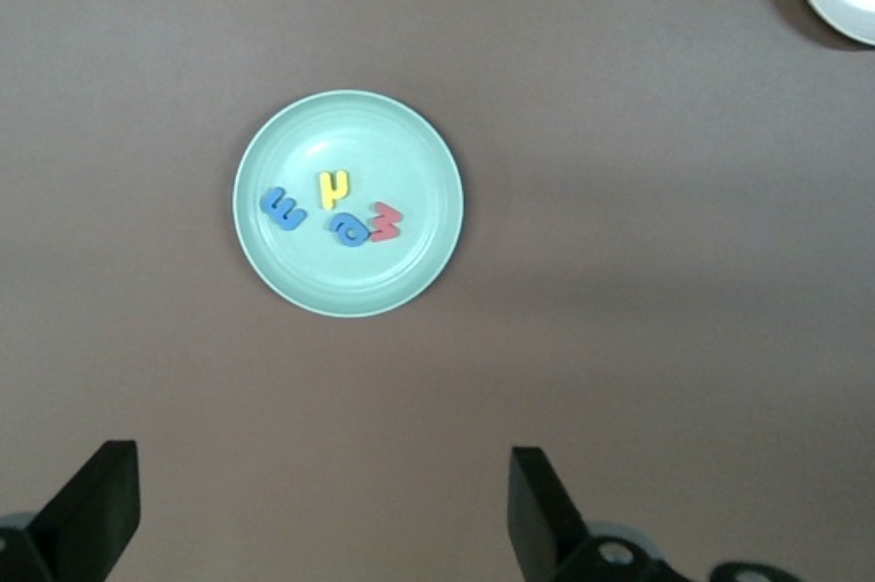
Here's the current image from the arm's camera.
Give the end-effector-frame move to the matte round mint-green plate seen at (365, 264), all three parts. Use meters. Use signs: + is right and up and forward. +0.010, +0.003, +0.416
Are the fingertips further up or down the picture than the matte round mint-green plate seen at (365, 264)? down
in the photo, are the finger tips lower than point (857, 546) no
